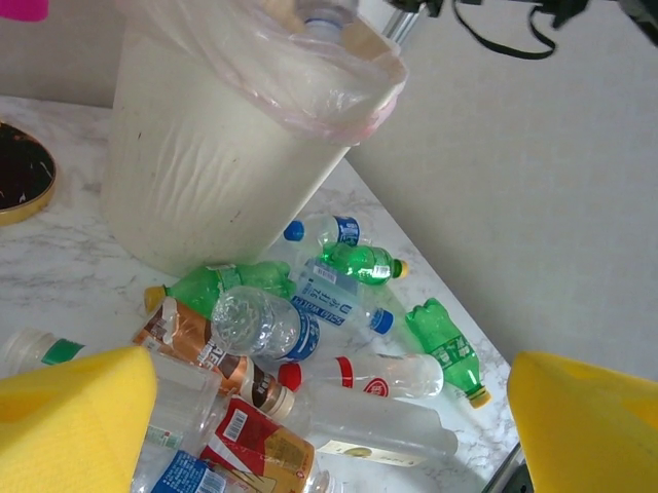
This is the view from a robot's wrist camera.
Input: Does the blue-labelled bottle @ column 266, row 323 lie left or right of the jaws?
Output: Left
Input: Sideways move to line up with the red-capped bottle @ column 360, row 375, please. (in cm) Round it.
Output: 3 cm right
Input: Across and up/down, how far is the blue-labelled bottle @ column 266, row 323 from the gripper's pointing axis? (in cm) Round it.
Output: 6 cm left / 16 cm down
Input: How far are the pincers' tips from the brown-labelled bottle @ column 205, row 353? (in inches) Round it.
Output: About 12 in
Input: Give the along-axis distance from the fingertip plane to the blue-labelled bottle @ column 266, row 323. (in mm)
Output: About 201 mm
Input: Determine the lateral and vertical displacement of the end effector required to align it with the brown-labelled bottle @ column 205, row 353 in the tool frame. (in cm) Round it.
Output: 11 cm left / 19 cm down
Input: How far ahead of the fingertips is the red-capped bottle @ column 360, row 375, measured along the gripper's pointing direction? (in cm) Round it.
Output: About 25 cm
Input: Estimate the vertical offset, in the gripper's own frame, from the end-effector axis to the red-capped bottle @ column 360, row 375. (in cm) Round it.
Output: 28 cm down
